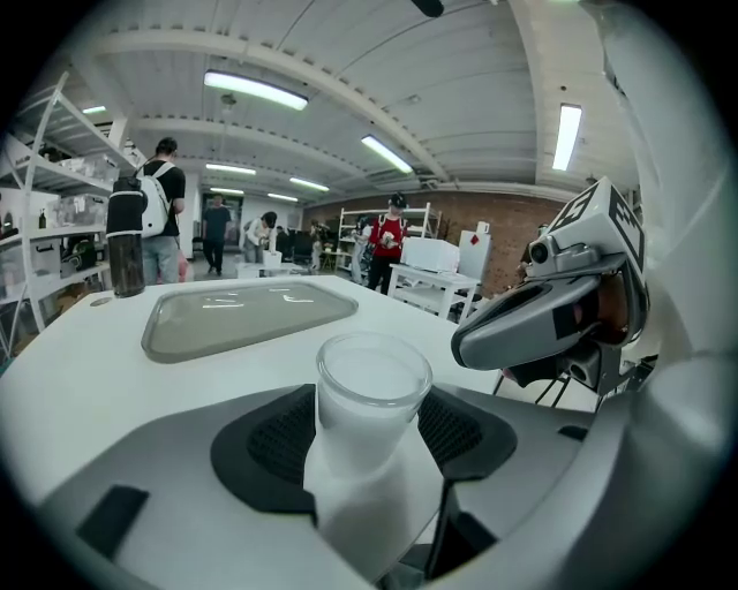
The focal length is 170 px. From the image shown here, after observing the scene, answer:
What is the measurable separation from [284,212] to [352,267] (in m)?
3.68

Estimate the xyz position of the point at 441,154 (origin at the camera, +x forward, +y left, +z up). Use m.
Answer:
(2.696, -1.408, 2.745)

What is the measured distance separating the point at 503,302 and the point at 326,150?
457.1 cm

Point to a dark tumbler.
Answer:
[126,249]

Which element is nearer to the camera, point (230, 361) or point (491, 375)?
point (230, 361)

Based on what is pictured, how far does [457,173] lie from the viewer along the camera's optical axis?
3.20 m

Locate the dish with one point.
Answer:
[245,318]

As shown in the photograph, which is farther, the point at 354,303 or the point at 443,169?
the point at 443,169

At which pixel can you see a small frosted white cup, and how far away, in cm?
[370,433], 6.0 cm

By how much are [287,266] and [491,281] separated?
12.978 feet

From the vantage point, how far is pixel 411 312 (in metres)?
0.42

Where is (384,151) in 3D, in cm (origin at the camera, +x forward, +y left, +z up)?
(239.8, -26.8, 240.1)

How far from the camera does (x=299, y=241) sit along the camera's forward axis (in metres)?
4.46

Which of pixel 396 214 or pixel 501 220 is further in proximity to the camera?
pixel 501 220

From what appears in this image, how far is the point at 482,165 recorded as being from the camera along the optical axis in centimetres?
260.4

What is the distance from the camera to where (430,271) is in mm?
1409

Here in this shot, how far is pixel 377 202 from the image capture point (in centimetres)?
490.7

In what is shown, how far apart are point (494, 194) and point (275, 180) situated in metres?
6.36

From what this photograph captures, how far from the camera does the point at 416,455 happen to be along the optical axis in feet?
0.36

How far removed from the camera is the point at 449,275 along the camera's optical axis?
132.4 cm
